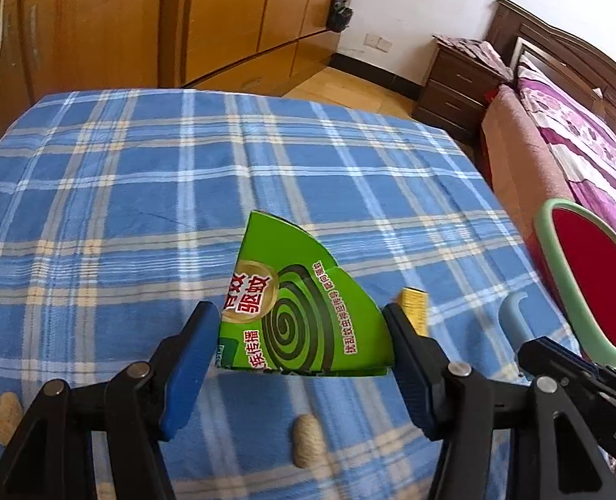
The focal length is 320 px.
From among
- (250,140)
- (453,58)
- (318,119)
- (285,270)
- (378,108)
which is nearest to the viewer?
(285,270)

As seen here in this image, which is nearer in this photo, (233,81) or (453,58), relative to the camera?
(233,81)

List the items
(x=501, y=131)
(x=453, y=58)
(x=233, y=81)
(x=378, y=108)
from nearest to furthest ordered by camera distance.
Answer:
(x=233, y=81) < (x=501, y=131) < (x=453, y=58) < (x=378, y=108)

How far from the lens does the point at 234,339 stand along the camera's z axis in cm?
11.3

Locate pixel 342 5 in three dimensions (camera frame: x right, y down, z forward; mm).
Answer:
(201, -1368, 1377)

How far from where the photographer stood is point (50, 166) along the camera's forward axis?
19.9cm

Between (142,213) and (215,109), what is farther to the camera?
(215,109)

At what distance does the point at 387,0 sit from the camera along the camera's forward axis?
4.950 feet

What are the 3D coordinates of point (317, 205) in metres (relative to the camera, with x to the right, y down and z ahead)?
(0.008, -0.034, 0.245)

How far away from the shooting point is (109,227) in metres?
0.184

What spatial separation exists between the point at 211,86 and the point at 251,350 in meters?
0.939

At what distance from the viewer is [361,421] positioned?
0.151 m

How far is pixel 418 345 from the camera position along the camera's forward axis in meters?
0.090

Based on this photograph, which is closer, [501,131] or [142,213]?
[142,213]

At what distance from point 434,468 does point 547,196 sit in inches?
36.00

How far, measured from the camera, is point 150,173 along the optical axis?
22.3cm

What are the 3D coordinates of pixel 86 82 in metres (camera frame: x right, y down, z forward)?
(-0.491, -0.360, 0.495)

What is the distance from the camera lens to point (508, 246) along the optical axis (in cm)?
27.5

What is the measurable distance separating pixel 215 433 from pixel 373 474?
0.083 m

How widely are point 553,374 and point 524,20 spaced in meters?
2.194

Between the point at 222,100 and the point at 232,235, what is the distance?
19.6 centimetres

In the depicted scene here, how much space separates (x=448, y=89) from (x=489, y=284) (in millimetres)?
1717

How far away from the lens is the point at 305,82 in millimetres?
1700
